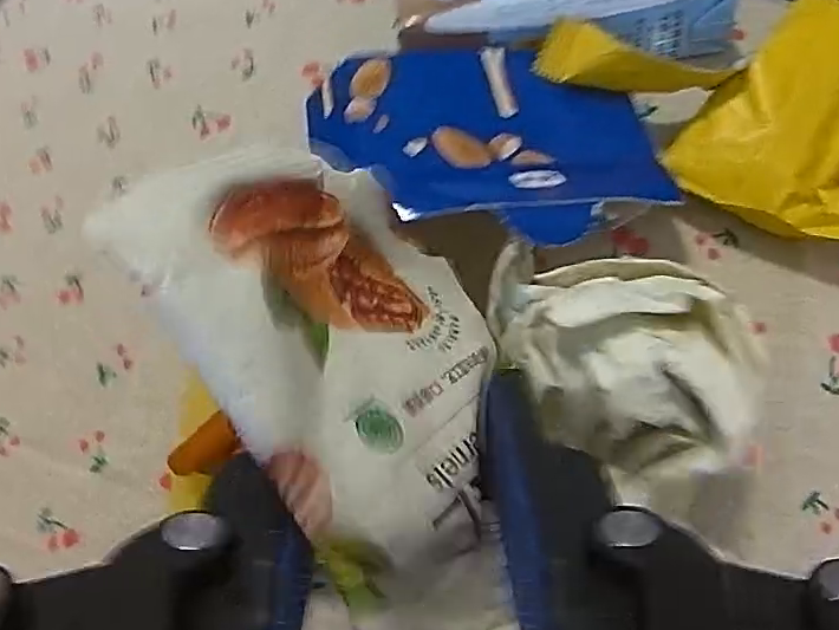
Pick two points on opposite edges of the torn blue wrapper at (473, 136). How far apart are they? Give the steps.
True size ≈ 11.5 cm
Edges: (303, 103), (669, 174)
Size in pixels = √((669 - 303)² + (174 - 103)²) = 373 px
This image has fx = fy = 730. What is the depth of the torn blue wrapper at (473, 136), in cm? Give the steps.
Depth = focal length × true size / size in pixels = 730 × 11.5 / 373 = 22.5 cm
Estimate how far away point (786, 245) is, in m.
0.205
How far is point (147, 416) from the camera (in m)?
0.209
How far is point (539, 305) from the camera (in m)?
0.146
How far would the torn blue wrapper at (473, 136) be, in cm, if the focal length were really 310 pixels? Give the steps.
Depth = focal length × true size / size in pixels = 310 × 11.5 / 373 = 9.6 cm
